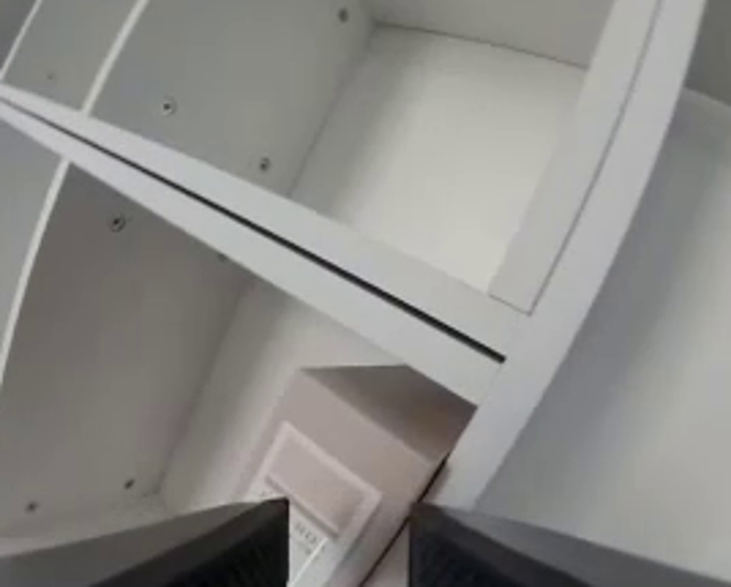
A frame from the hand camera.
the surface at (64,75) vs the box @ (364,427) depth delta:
31cm
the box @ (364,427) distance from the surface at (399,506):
3cm
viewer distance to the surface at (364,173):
44cm
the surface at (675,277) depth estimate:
31cm
